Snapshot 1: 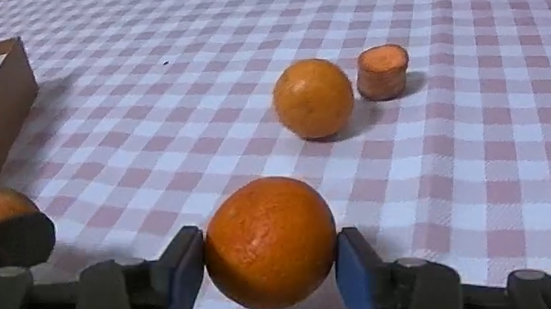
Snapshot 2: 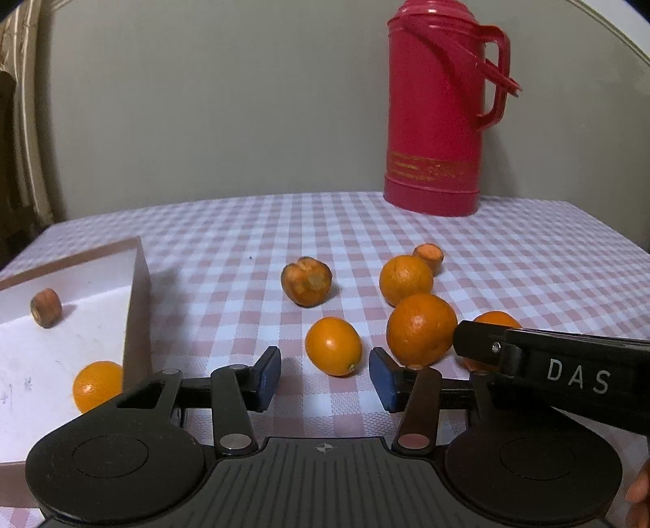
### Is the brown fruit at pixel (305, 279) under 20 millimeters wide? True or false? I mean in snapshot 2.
false

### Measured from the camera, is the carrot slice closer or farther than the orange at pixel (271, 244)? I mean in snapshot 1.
farther

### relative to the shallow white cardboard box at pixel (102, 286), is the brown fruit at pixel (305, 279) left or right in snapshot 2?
right

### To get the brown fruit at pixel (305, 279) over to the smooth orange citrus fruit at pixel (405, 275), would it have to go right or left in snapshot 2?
right

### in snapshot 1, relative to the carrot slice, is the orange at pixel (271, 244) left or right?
left

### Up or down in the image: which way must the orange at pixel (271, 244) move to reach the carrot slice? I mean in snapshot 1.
up

